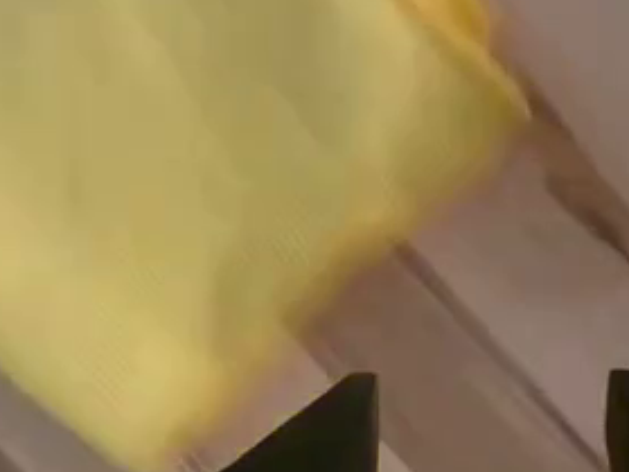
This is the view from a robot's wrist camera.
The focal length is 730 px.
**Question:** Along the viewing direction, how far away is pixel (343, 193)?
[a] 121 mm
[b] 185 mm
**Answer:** b

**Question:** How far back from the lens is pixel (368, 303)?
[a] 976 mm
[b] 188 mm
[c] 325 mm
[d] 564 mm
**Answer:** b

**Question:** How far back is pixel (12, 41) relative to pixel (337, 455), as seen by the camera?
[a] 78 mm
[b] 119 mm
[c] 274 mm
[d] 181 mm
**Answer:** b

